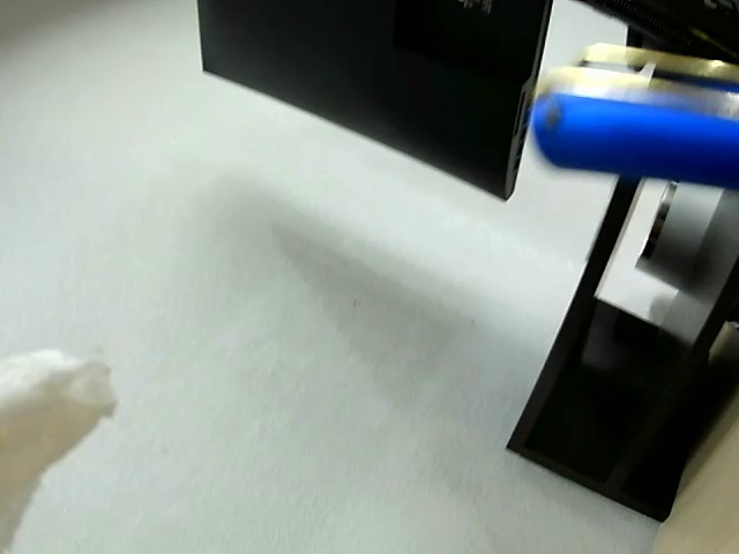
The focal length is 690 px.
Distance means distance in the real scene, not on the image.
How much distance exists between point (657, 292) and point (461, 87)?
0.919 feet

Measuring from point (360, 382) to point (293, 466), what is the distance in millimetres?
91

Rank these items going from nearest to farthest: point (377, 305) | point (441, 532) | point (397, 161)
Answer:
point (441, 532)
point (377, 305)
point (397, 161)

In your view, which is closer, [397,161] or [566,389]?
[566,389]

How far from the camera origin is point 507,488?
444mm

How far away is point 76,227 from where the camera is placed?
614 mm

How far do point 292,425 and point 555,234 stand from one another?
34.8 centimetres

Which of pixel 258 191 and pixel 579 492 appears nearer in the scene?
pixel 579 492

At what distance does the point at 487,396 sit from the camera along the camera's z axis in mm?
508

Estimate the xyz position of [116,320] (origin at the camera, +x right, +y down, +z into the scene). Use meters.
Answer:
(-0.236, 0.022, 0.526)

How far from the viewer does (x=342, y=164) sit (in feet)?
2.440

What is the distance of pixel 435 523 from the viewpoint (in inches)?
16.47

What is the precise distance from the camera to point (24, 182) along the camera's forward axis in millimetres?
670

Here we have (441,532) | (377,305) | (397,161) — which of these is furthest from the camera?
(397,161)

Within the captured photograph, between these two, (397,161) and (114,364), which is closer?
(114,364)

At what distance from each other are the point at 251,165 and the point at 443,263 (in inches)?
9.89

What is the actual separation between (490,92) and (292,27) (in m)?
0.200

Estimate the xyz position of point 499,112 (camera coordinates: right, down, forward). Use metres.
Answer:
(0.074, -0.136, 0.498)

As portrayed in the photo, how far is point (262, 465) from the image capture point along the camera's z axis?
0.439 metres

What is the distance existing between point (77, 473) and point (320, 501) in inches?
6.79

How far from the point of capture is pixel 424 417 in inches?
19.16

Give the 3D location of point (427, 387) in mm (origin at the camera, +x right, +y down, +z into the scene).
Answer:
(20, 70, 509)

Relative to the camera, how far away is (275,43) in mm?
594
